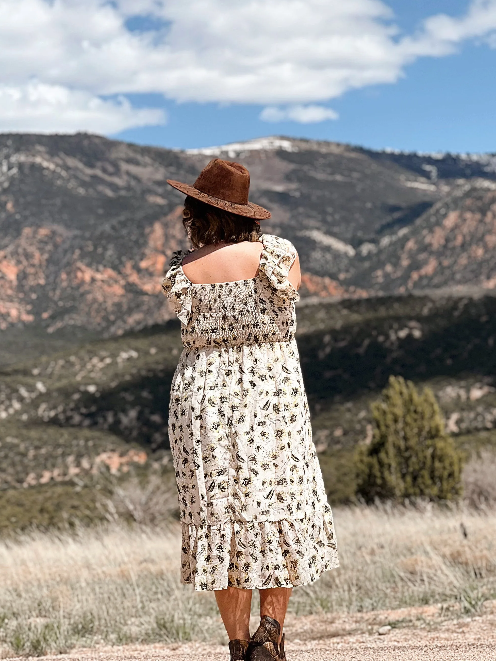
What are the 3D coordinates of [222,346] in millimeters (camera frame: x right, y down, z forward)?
(-104, 70, 4688)

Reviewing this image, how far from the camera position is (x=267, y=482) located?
4.52m

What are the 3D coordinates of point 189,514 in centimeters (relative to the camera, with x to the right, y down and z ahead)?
(-24, 76, 461)

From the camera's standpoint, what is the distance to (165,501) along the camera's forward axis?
25532 millimetres

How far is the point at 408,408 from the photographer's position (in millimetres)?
24770

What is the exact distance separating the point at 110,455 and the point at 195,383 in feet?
137

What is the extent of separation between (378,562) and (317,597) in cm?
115

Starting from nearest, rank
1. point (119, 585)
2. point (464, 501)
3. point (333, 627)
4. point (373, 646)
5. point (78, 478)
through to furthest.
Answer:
point (373, 646)
point (333, 627)
point (119, 585)
point (464, 501)
point (78, 478)

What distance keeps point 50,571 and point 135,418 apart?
1581 inches

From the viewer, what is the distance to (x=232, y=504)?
14.8ft

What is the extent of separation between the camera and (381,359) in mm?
53987

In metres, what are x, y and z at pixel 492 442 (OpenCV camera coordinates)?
(7.43, 3.42, 33.77)

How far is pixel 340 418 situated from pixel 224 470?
42155 millimetres

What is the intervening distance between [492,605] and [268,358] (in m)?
3.06

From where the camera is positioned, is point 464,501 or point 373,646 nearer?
point 373,646

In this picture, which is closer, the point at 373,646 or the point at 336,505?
the point at 373,646

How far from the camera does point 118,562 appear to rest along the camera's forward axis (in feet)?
35.2

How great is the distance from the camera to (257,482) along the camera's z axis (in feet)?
14.8

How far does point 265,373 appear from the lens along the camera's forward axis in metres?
4.61

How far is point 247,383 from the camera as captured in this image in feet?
15.1

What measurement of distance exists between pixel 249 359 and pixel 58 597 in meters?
4.32

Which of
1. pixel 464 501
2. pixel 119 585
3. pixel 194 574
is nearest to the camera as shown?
pixel 194 574

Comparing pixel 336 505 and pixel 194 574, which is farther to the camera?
pixel 336 505
